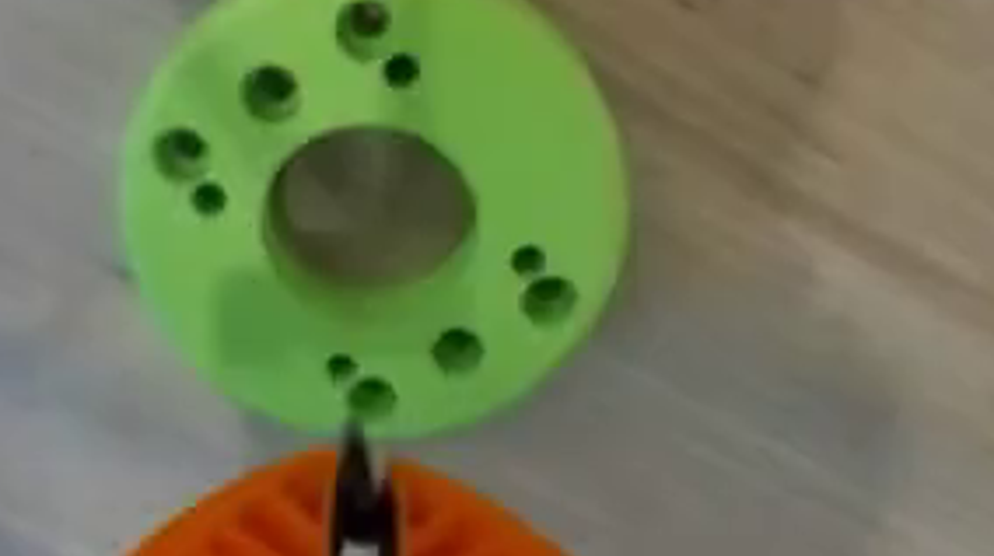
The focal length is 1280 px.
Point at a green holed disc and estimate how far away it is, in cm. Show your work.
Position in the image: (383, 47)
Endpoints: (199, 20), (548, 369)
Apparent size = √((548 − 199)² + (369 − 20)²) = 494 px
True size ≈ 8.7 cm
Depth = focal length × true size ÷ apparent size = 1280 × 8.7 ÷ 494 = 22.5 cm
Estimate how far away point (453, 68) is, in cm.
20.9
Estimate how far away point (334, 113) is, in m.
0.214
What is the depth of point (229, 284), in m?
0.233
